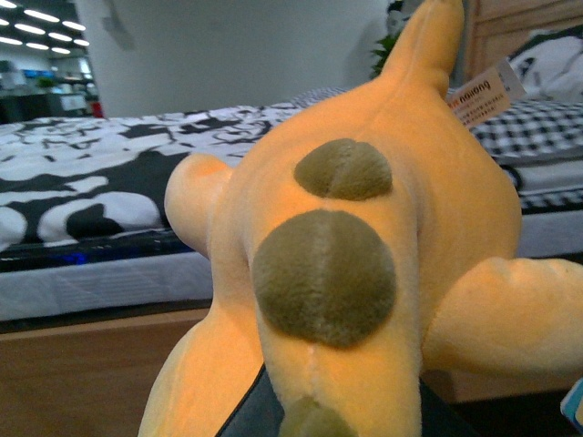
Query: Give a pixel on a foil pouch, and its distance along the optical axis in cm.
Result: not in frame
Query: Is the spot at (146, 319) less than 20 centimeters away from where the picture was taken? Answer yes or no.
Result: no
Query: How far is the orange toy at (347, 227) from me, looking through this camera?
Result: 6.3 centimeters
